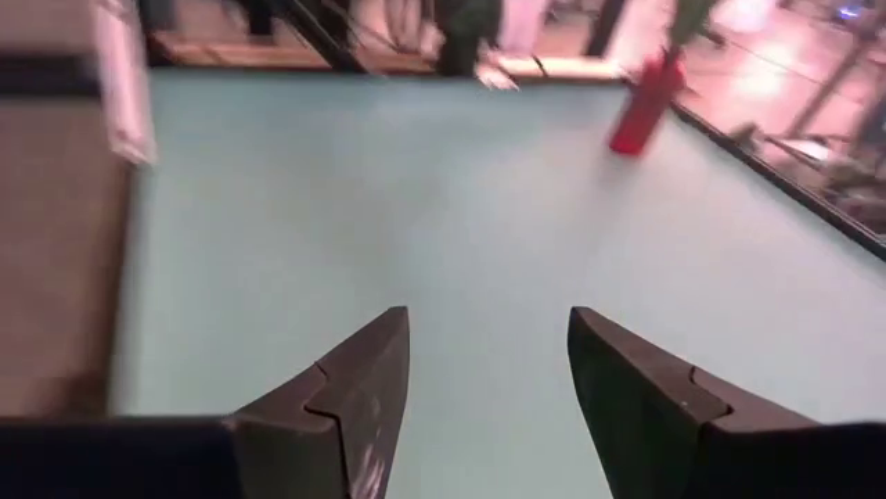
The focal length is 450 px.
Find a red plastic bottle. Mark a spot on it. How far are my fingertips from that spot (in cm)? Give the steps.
Where the fingertips would meet: pixel (494, 328), depth ≈ 10.9 cm
Red plastic bottle: pixel (662, 78), depth ≈ 51.1 cm
Ahead = object depth - fingertip depth = 51.1 - 10.9 = 40.2 cm
Right of the fingertips ≈ 23.3 cm
Down from the fingertips ≈ -21.8 cm
Straight-line distance = √(ahead² + right² + down²) = √(40.2² + 23.3² + (-21.8)²) = 51.3 cm
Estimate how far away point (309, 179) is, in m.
0.415
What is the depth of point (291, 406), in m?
0.060
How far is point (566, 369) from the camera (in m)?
0.322
